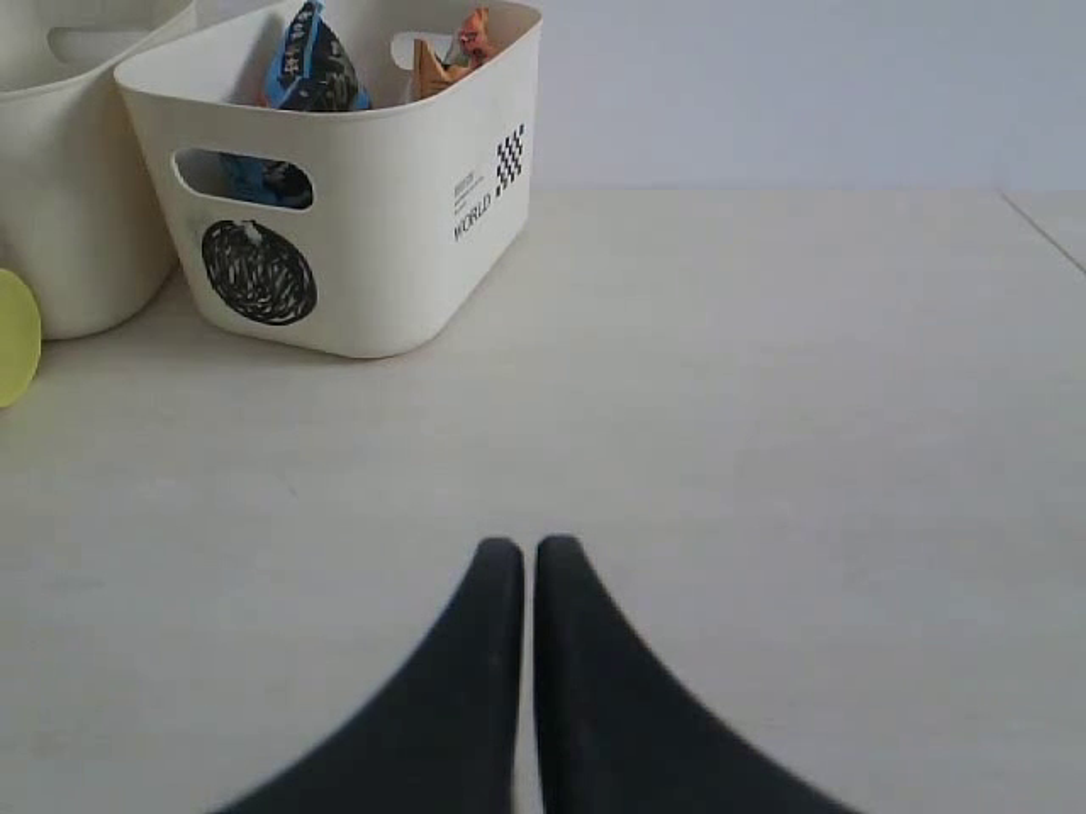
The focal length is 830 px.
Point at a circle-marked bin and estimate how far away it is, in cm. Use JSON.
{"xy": [360, 275], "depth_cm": 42.8}
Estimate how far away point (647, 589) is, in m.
0.338
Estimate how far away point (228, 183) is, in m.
0.474
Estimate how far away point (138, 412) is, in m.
0.430
